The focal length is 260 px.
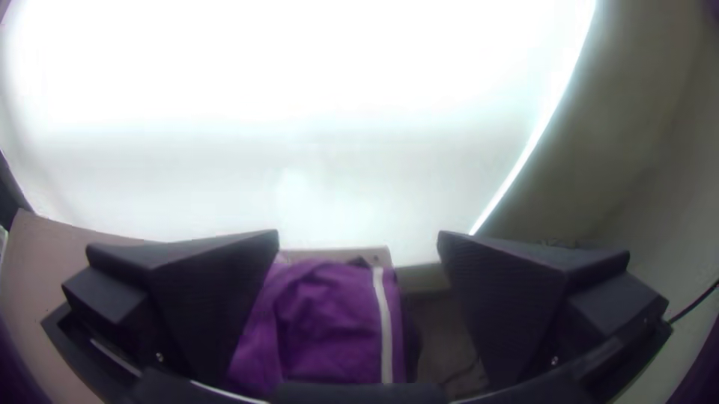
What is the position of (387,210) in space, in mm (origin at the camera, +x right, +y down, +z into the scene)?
(56, 80, 520)

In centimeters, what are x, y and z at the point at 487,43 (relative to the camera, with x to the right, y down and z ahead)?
(17.2, -17.5, 28.6)

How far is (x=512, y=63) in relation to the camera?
1.017 feet

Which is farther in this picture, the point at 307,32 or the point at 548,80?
the point at 548,80

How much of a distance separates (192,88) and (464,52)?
37.1cm

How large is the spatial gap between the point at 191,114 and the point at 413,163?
364mm

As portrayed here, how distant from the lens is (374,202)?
0.495 metres

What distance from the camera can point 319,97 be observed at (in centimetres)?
32.7

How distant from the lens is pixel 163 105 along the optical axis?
0.288m

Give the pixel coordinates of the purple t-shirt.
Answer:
(325, 322)

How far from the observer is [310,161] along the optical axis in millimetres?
403

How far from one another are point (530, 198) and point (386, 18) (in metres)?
0.528

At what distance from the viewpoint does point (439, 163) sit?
44.0cm

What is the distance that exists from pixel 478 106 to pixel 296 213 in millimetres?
380

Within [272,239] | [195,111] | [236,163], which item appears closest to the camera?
[272,239]

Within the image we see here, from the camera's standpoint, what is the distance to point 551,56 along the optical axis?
297 mm

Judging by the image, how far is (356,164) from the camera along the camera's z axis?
419 mm

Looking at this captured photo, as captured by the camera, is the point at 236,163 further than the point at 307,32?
Yes
